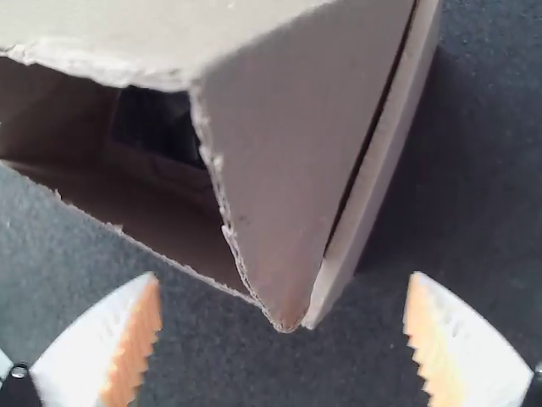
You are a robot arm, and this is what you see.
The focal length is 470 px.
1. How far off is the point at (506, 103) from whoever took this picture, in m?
Around 0.199 m
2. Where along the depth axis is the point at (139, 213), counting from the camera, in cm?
Around 20.1 cm
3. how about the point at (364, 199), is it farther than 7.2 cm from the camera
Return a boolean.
True
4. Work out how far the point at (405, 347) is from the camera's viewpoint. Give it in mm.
Around 223 mm
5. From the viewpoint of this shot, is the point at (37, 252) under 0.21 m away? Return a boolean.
False
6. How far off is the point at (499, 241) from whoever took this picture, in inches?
Around 8.1 in
